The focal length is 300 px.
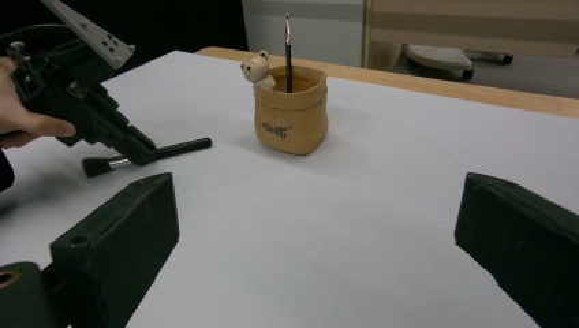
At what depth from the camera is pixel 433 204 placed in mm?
258

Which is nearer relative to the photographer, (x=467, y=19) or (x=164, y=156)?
(x=164, y=156)

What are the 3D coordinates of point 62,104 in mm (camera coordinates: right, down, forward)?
(-206, -54, 267)

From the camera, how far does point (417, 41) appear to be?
1.37 m

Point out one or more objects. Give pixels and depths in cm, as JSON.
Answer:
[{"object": "thin dark brush", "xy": [287, 52], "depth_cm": 33.3}]

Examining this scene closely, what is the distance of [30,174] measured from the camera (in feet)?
1.17

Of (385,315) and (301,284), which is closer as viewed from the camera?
(385,315)

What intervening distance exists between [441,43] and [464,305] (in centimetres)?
141.3

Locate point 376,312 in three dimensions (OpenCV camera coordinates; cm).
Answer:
(5.7, 9.7, 19.3)

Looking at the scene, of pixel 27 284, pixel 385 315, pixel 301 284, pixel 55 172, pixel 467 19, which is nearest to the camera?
pixel 27 284

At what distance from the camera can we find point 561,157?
0.29 meters

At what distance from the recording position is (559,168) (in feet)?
0.90

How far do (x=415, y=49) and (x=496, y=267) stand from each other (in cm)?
204.0

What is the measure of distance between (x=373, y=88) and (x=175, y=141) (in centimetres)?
29.0

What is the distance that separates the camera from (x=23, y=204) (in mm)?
314

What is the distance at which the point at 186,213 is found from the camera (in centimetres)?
28.0

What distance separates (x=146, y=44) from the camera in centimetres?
124.9

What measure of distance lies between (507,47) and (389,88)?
1114 mm
